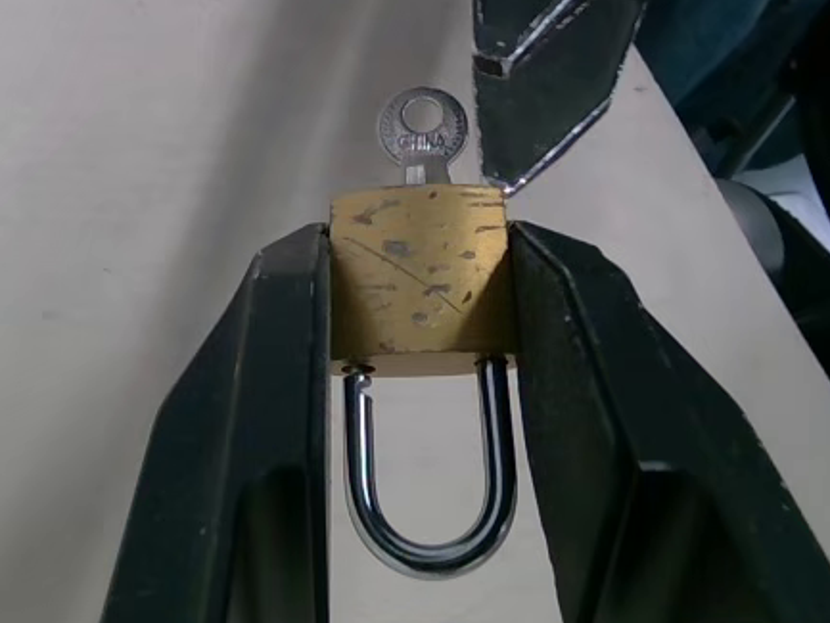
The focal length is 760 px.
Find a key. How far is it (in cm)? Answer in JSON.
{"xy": [422, 121], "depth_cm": 11.0}
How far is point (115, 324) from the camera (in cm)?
17.6
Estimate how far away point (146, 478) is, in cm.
6.3
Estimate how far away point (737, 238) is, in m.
0.25
